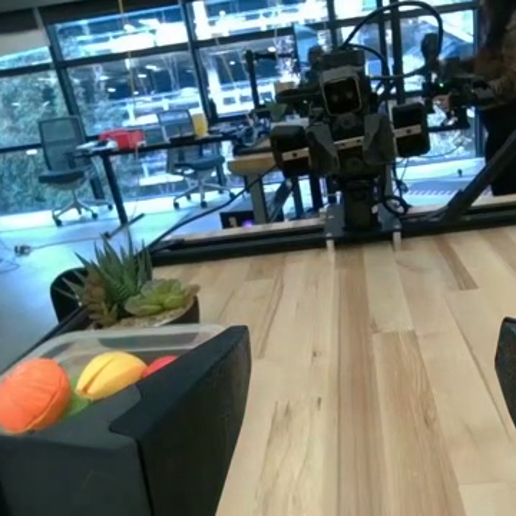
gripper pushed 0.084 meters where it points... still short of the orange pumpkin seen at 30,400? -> yes
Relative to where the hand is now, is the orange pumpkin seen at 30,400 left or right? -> To grasp the orange pumpkin seen at 30,400, the jaws have to slide left.
